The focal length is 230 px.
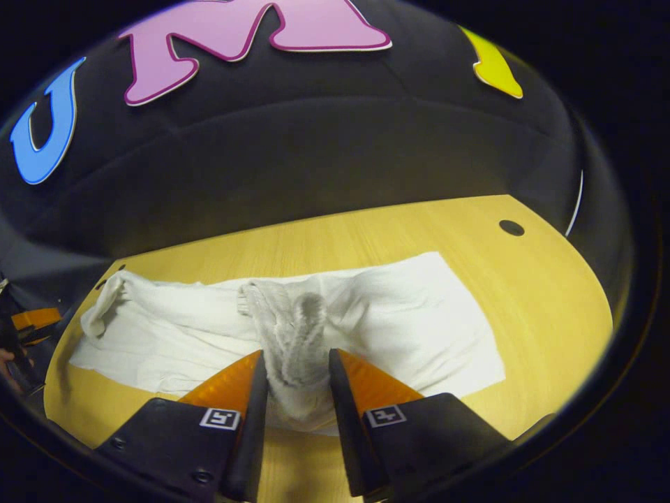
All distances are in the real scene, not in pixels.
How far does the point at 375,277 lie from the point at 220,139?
296mm

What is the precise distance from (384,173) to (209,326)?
0.362 m

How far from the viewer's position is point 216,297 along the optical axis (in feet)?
0.732

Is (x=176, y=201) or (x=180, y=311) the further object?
(x=176, y=201)

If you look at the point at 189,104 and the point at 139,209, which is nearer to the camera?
the point at 189,104

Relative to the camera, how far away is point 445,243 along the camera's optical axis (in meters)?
0.319

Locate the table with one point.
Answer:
(545,300)

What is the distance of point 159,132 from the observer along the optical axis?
20.4 centimetres

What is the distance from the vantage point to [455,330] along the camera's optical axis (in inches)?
6.85

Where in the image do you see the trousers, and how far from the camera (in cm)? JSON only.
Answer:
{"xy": [405, 314], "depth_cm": 18.3}

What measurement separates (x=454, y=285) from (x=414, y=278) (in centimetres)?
4.9

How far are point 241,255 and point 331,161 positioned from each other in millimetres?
231

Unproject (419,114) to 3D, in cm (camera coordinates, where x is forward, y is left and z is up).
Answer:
(26.6, -14.2, 23.5)

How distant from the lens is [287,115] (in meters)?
0.249

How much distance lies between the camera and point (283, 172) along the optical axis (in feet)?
1.060

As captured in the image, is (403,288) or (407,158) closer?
(403,288)

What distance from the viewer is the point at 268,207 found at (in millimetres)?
374

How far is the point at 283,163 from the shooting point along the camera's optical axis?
0.311 metres

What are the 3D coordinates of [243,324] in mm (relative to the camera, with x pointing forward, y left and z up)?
(209, 94, -88)
